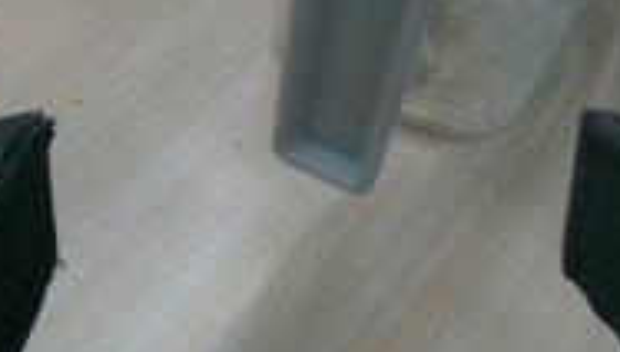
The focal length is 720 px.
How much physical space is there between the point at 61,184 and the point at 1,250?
90 millimetres

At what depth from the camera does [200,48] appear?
7.66 inches

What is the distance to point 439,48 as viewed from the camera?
15.8 centimetres

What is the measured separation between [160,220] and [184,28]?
0.06 m

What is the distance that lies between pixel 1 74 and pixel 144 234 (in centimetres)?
6.2

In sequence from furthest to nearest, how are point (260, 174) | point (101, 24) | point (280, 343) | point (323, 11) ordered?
point (101, 24) → point (260, 174) → point (280, 343) → point (323, 11)

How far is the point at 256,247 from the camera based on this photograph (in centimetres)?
16.5

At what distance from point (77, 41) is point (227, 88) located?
44 mm

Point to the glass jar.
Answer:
(482, 14)

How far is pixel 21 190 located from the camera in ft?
0.28

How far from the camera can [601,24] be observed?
0.701 ft

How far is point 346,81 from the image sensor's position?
0.13 metres

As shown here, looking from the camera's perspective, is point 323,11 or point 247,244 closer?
point 323,11

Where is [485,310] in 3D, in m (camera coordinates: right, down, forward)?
(0.037, 0.028, 0.162)

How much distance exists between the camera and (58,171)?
170mm

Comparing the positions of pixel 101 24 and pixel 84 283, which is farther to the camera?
pixel 101 24

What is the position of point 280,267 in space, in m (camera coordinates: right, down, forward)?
(-0.007, 0.020, 0.163)

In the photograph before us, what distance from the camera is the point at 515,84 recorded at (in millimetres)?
170
